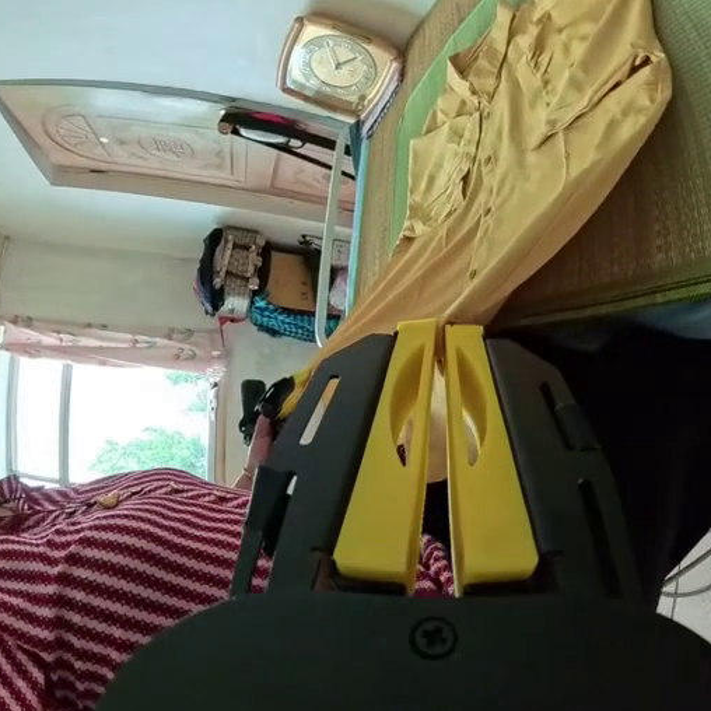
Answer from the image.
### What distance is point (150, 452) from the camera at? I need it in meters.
3.531

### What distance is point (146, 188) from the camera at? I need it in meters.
2.382

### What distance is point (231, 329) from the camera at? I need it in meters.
3.573

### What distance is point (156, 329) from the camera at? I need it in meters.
3.393

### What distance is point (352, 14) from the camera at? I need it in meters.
1.024

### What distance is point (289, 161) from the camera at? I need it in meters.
2.092

